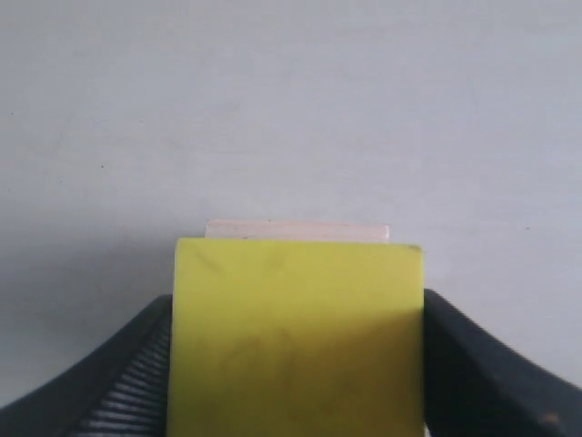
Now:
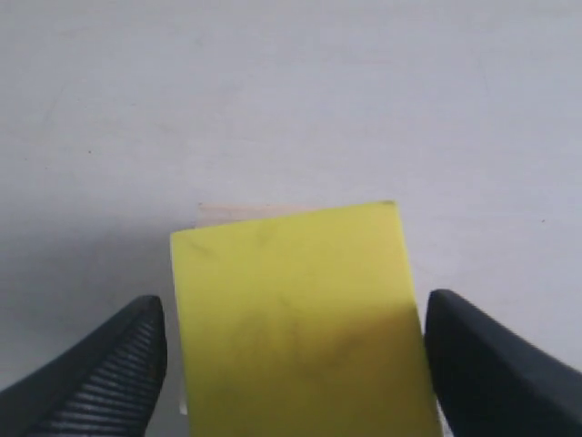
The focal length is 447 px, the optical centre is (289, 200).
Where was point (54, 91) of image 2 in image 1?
[59, 107]
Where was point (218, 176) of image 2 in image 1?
[216, 186]
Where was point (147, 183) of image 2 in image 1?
[149, 194]
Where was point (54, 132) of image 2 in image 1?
[60, 146]
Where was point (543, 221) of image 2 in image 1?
[523, 226]
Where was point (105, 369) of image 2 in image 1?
on the gripper
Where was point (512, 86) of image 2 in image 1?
[494, 98]
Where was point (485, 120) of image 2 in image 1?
[468, 131]
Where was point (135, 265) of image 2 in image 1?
[139, 272]
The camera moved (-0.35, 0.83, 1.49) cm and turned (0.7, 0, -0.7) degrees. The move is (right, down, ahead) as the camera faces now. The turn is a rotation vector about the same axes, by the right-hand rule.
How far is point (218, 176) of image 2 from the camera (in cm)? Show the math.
In image 1: (216, 186)
Lens distortion: small
With the camera's turn undone = (216, 186) rotated by (-0.7, 0, 0.7) degrees = (216, 191)
Parallax in y = 191 - 176 = 15 px
Pixels from centre = 191 - 200 = -9 px
Depth = (focal length * move down - pixels from centre * move ahead) / parallax = (447 * 0.83 - (-9) * 1.49) / 15 = (371.01 - (-13.41)) / 15 = 384.42 / 15 = 25.6 cm
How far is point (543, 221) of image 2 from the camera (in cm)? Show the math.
In image 1: (523, 226)
Lens distortion: small
With the camera's turn undone = (523, 226) rotated by (-0.7, 0, 0.7) degrees = (523, 234)
Parallax in x = 523 - 543 = -20 px
Pixels from centre = 523 - 289 = 234 px
Depth = (focal length * move right - pixels from centre * move ahead) / parallax = (447 * (-0.35) - 234 * 1.49) / (-20) = (-156.45 - 348.66) / (-20) = -505.11 / (-20) = 25.3 cm
